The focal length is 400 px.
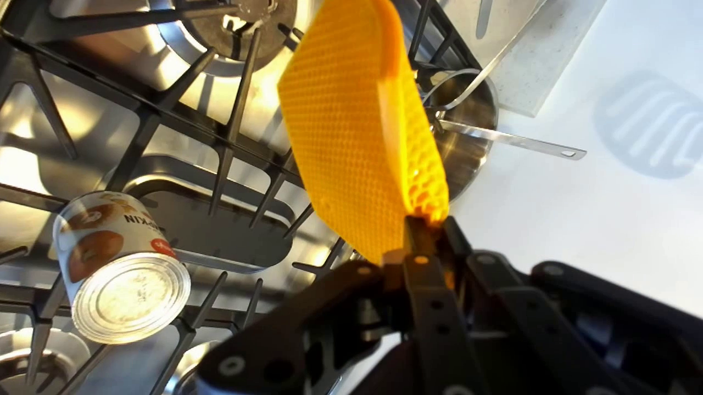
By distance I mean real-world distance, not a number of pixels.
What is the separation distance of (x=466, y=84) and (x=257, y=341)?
2.016 ft

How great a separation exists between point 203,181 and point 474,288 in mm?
406

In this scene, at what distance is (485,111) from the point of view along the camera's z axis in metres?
0.671

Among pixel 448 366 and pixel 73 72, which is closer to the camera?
pixel 448 366

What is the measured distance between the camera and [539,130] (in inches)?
27.51

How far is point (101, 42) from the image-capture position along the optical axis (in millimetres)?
335

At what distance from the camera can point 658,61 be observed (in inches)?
23.78

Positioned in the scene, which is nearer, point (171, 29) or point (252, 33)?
point (171, 29)

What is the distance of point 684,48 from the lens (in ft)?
1.923

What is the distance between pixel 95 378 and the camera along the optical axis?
1.545 ft

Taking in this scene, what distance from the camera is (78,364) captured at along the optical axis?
1.471 feet

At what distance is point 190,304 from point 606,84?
2.282ft

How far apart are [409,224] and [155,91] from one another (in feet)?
0.990

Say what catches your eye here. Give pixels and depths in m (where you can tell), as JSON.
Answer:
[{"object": "mat", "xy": [346, 125]}, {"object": "can", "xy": [124, 269], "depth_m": 0.272}]

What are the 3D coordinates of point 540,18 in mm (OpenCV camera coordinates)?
(335, -325, 725)

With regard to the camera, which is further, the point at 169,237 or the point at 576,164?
the point at 576,164

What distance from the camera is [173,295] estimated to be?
0.303 meters

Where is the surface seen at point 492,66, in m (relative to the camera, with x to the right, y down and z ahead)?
(0.219, -0.211, 0.639)
